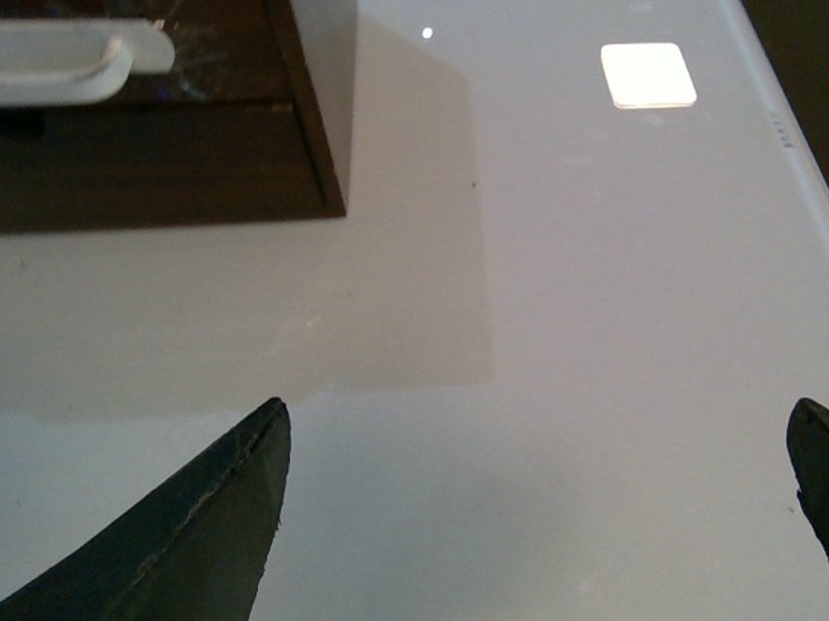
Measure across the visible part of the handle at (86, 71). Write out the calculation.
True size ≈ 3.8 cm
Edge pixels: (86, 22), (87, 102)
Apparent size = √((87 - 86)² + (102 - 22)²) = 80 px
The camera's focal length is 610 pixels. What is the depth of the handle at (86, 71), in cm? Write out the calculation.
Distance = focal length × true size / apparent size = 610 × 3.8 / 80 = 29.0 cm
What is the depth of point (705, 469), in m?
0.37
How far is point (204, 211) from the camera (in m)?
0.43
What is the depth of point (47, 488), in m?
0.34
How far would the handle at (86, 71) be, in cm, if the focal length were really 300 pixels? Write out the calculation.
Distance = focal length × true size / apparent size = 300 × 3.8 / 80 = 14.2 cm
